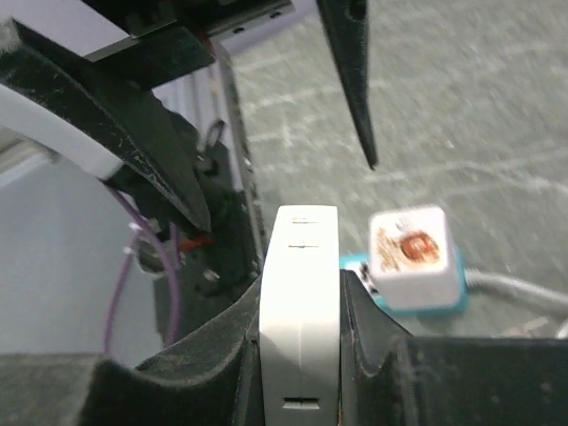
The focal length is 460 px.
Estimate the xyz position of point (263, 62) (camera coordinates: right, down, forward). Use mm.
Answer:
(-27, -210, 646)

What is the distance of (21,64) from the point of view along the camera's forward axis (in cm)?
16.4

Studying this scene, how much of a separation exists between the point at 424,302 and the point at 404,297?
1.8 cm

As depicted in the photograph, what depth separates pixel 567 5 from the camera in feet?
1.51

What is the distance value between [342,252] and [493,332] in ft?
0.51

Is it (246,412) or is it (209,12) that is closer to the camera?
(246,412)

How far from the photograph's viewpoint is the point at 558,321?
0.32 meters

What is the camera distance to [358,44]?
18.0cm

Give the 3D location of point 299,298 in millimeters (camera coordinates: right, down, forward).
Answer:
(3, 18, 94)

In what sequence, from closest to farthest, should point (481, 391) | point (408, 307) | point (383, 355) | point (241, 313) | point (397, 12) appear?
point (481, 391)
point (383, 355)
point (241, 313)
point (408, 307)
point (397, 12)

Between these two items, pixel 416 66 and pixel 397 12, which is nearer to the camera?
pixel 416 66

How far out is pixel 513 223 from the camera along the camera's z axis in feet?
1.23

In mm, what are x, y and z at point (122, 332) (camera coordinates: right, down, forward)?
(-174, 130, 512)

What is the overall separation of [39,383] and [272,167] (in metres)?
0.51

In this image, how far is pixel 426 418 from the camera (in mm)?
37

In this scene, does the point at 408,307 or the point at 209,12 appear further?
the point at 408,307

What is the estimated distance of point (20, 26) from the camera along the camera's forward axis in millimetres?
159

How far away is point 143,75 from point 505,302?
0.30m

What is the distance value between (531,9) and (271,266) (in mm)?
523

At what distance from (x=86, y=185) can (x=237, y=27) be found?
52.7 cm

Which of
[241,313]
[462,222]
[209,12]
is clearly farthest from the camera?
[462,222]

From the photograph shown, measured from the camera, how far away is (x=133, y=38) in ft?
0.65

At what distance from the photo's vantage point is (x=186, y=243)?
516 millimetres
